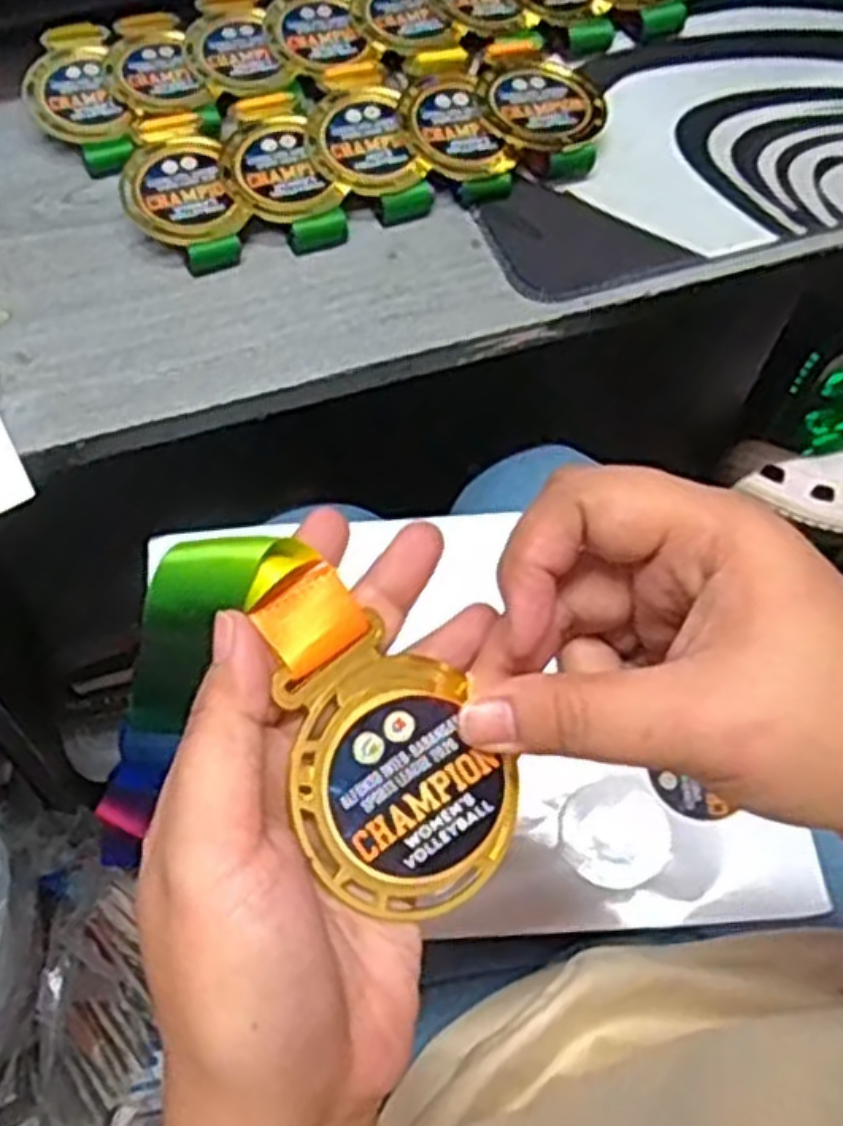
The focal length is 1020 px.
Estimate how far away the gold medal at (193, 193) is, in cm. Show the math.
Edge pixels: (123, 205), (247, 205)
Actual span ≈ 6.0 cm
Span in pixels = 247 - 123 = 124 px
Distance = focal length * actual span / span in pixels = 1020 * 6.0 / 124 = 49.4 cm
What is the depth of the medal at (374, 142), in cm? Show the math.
Edge pixels: (344, 92), (382, 197)
Actual span ≈ 5.5 cm
Span in pixels = sqrt((382 - 344)^2 + (197 - 92)^2) = 112 px
Distance = focal length * actual span / span in pixels = 1020 * 5.5 / 112 = 50.1 cm
